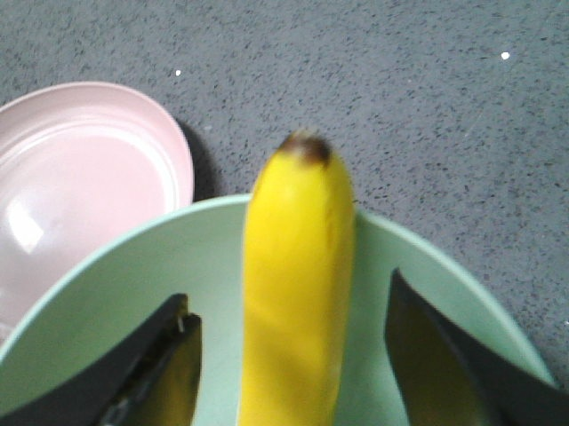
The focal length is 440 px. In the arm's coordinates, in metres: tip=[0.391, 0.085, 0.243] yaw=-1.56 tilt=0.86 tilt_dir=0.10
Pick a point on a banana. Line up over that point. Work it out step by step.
Banana: at (298, 267)
Going straight down, the gripper lands at: (305, 350)
Error right in the picture ~ 0.001 m
Error up in the picture ~ 0.021 m
Picture right, in the arm's axes = (cos(yaw), sin(yaw)) = (cos(-1.56), sin(-1.56)) = (0.011, -1.000)
Picture up, in the arm's axes = (-sin(yaw), cos(yaw)) = (1.000, 0.011)
Move = error right * picture right + error up * picture up = 0.001 * (0.011, -1.000) + 0.021 * (1.000, 0.011) = (0.021, -0.001) m
Target = tip + move = (0.391, 0.085) + (0.021, -0.001) = (0.412, 0.084) m
Distance to move = sqrt(0.021**2 + (-0.001)**2) = 0.021 m
Lined up before the move (within 0.02 m)? 0.021 >= 0.02, so no
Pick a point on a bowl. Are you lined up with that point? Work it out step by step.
Bowl: at (108, 294)
Going straight down, the gripper lands at: (305, 350)
Error right in the picture ~ -0.084 m
Error up in the picture ~ 0.029 m
Picture right, in the arm's axes = (cos(yaw), sin(yaw)) = (cos(-1.56), sin(-1.56)) = (0.011, -1.000)
Picture up, in the arm's axes = (-sin(yaw), cos(yaw)) = (1.000, 0.011)
Move = error right * picture right + error up * picture up = -0.084 * (0.011, -1.000) + 0.029 * (1.000, 0.011) = (0.028, 0.084) m
Target = tip + move = (0.391, 0.085) + (0.028, 0.084) = (0.419, 0.169) m
Distance to move = sqrt(0.028**2 + 0.084**2) = 0.089 m
Lined up (within 0.02 m)? 0.089 >= 0.02, so no
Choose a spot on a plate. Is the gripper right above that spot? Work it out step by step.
Plate: at (81, 169)
Going straight down, the gripper lands at: (305, 350)
Error right in the picture ~ -0.160 m
Error up in the picture ~ 0.145 m
Picture right, in the arm's axes = (cos(yaw), sin(yaw)) = (cos(-1.56), sin(-1.56)) = (0.011, -1.000)
Picture up, in the arm's axes = (-sin(yaw), cos(yaw)) = (1.000, 0.011)
Move = error right * picture right + error up * picture up = -0.160 * (0.011, -1.000) + 0.145 * (1.000, 0.011) = (0.143, 0.162) m
Target = tip + move = (0.391, 0.085) + (0.143, 0.162) = (0.534, 0.247) m
Distance to move = sqrt(0.143**2 + 0.162**2) = 0.216 m
Lined up (within 0.02 m)? 0.216 >= 0.02, so no
